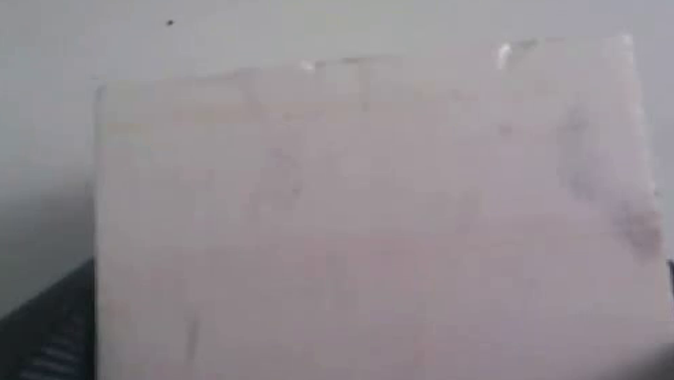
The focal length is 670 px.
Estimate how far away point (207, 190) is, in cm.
8.3
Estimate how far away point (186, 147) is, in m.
0.084
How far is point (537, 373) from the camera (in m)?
0.078
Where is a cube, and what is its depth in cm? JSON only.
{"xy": [380, 255], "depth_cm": 8.1}
